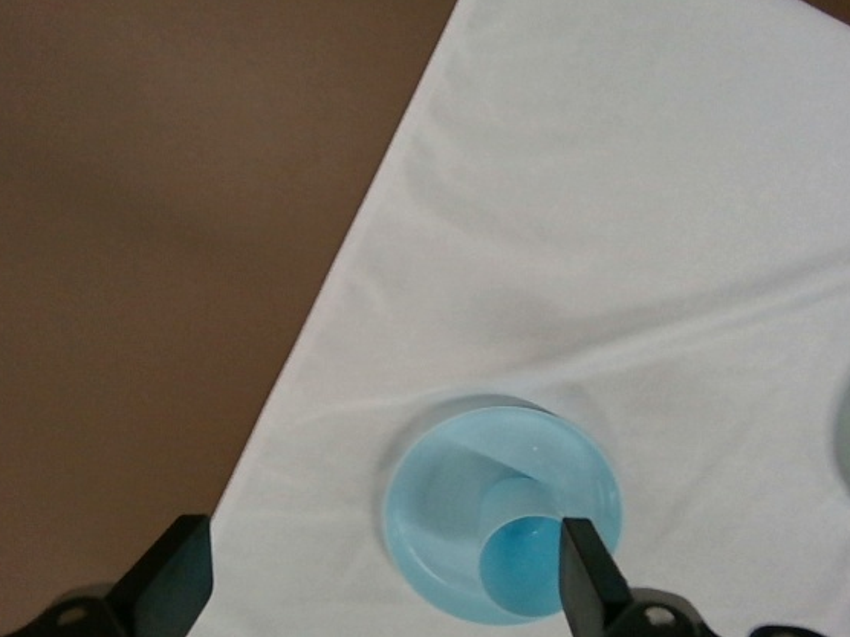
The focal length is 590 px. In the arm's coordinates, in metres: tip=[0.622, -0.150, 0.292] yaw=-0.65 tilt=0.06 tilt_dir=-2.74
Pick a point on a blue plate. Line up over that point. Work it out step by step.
Blue plate: pixel (439, 512)
Going straight down, the gripper lands at: (420, 355)
Offset right in the image ≈ 0.014 m
Offset up in the image ≈ -0.128 m
Image right, in the arm's axes = (cos(yaw), sin(yaw)) = (cos(-0.65), sin(-0.65)) = (0.796, -0.605)
Image up, in the arm's axes = (-sin(yaw), cos(yaw)) = (0.605, 0.796)
Move = offset right × image right + offset up × image up = 0.014 × (0.796, -0.605) + (-0.128) × (0.605, 0.796) = (-0.066, -0.110) m
New position = tip + move = (0.622, -0.150) + (-0.066, -0.110) = (0.556, -0.260) m
Distance to move = √((-0.066)² + (-0.110)²) = 0.128 m
Lined up before moving (within 0.02 m)? 0.128 ≥ 0.02, so no
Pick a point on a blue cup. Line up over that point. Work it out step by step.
Blue cup: pixel (528, 562)
Going straight down, the gripper lands at: (420, 355)
Offset right in the image ≈ 0.079 m
Offset up in the image ≈ -0.148 m
Image right, in the arm's axes = (cos(yaw), sin(yaw)) = (cos(-0.65), sin(-0.65)) = (0.796, -0.605)
Image up, in the arm's axes = (-sin(yaw), cos(yaw)) = (0.605, 0.796)
Move = offset right × image right + offset up × image up = 0.079 × (0.796, -0.605) + (-0.148) × (0.605, 0.796) = (-0.027, -0.166) m
New position = tip + move = (0.622, -0.150) + (-0.027, -0.166) = (0.595, -0.316) m
Distance to move = √((-0.027)² + (-0.166)²) = 0.168 m
Lined up before moving (within 0.02 m)? 0.168 ≥ 0.02, so no
